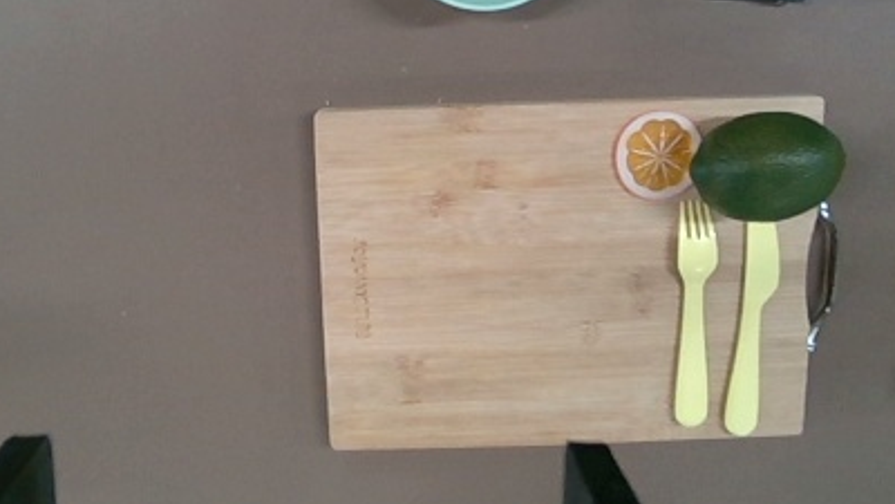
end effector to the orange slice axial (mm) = 395
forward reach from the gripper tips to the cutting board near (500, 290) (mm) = 409
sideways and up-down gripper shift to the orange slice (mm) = right by 199 / up by 17
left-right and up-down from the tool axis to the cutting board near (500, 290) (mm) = right by 99 / down by 84
